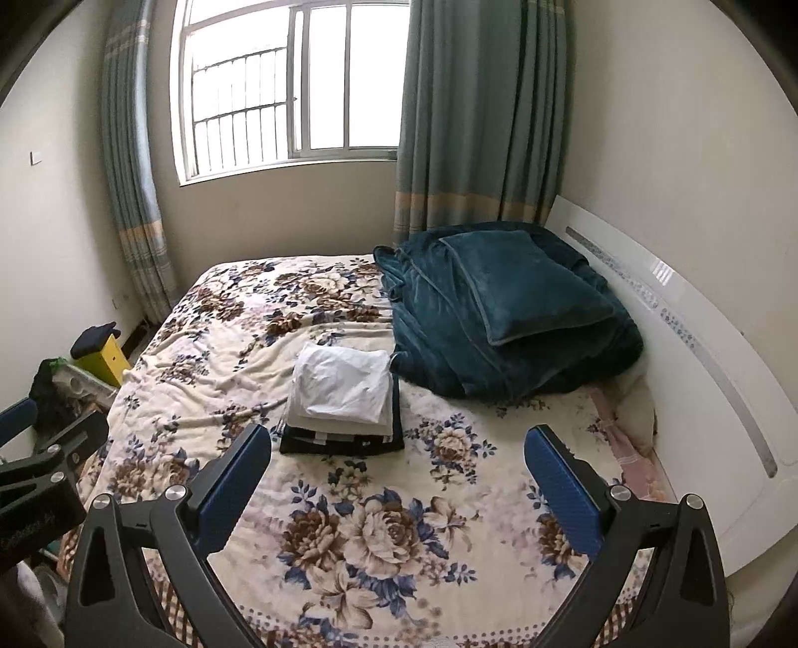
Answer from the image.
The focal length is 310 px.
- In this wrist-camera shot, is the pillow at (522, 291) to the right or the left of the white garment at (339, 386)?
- right
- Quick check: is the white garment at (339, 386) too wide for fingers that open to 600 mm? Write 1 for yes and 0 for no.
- 0
